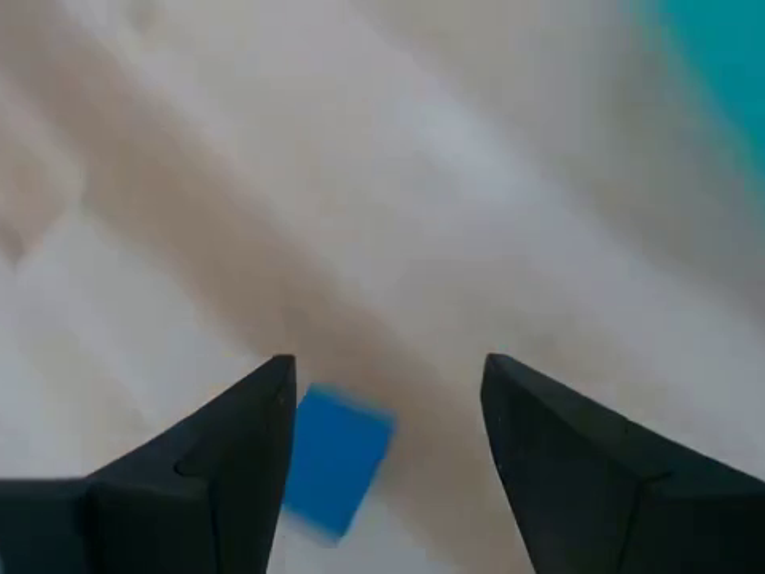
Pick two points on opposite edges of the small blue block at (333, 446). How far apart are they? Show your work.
Real size ~ 3.8 cm
Edge pixels: (302, 517), (354, 402)
Size in the image = sqrt((354 - 302)**2 + (517 - 402)**2) = 126 px
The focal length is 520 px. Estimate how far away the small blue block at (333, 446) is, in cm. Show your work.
Distance = focal length * real size / size in the image = 520 * 3.8 / 126 = 15.7 cm
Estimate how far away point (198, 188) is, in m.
0.179
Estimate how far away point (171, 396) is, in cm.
18.2
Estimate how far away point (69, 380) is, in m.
0.192
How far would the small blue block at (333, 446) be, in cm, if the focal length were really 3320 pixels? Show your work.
Distance = focal length * real size / size in the image = 3320 * 3.8 / 126 = 100.1 cm
